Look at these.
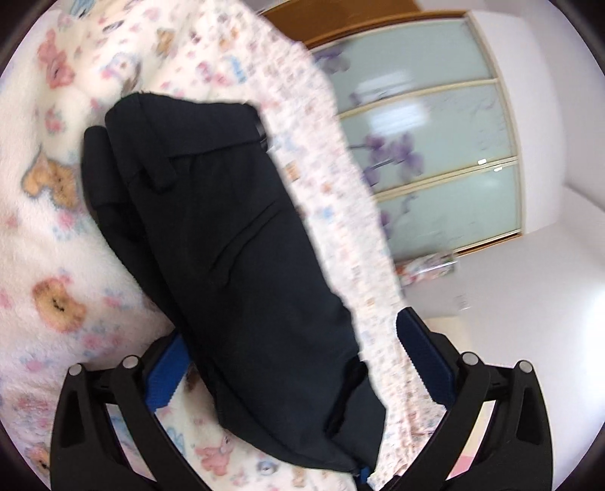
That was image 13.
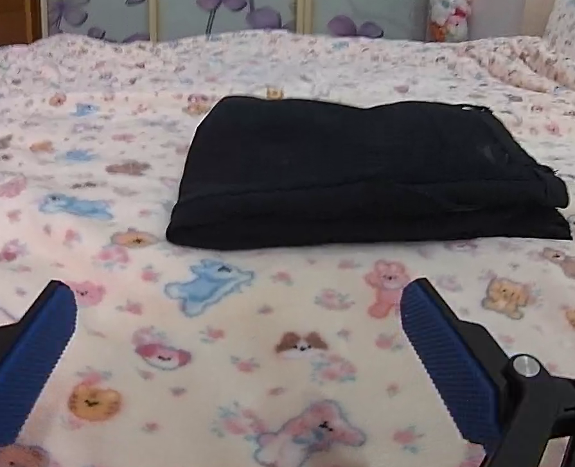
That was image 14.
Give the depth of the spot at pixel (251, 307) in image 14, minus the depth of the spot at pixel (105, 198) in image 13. 0.4 feet
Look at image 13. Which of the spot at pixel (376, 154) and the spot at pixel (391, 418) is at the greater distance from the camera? the spot at pixel (376, 154)
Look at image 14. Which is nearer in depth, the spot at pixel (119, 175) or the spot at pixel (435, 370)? the spot at pixel (435, 370)
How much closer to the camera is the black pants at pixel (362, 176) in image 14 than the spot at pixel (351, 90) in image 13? 4.9 feet
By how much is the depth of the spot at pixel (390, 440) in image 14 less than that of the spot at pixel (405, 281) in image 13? 6.7 feet
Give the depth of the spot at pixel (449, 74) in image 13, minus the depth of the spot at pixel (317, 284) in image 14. 3.8 feet
